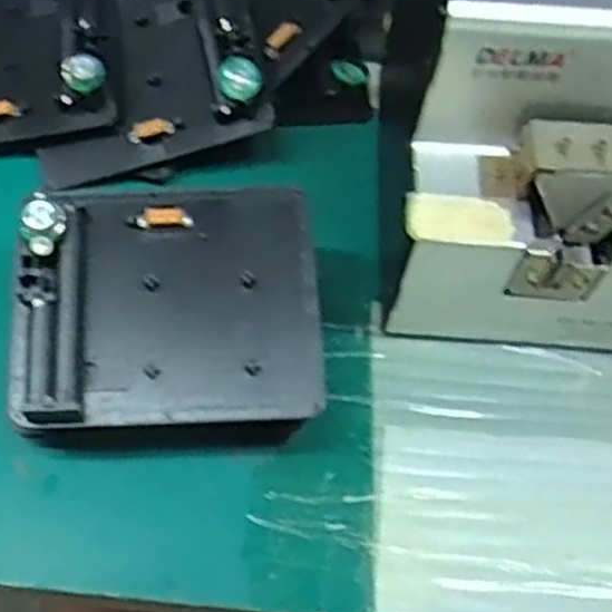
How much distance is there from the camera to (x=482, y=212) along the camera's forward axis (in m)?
0.351

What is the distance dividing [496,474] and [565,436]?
0.129 ft

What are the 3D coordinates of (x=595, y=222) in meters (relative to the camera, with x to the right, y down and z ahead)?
(0.117, -0.034, 0.346)

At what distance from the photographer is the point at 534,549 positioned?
1.166ft

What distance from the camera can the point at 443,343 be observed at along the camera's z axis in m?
0.403

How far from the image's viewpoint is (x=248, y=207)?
373 mm

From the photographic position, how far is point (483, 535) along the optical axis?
35.5 cm

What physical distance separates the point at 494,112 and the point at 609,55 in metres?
0.047

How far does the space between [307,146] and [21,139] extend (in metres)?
0.161

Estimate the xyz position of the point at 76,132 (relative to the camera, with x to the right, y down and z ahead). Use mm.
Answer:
(-130, -97, 444)

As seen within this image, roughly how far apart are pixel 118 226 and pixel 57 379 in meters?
0.078

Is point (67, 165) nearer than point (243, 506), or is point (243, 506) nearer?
point (243, 506)

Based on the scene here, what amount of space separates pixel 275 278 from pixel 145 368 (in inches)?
2.78

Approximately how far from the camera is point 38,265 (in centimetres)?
34.1

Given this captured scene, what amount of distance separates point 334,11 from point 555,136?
19.8 cm

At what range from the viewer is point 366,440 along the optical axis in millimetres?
375

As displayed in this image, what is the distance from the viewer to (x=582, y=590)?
350 millimetres

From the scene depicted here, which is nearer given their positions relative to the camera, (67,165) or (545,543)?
(545,543)

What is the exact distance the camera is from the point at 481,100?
348 mm

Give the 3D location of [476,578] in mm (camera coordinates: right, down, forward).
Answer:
(72, 117, 347)
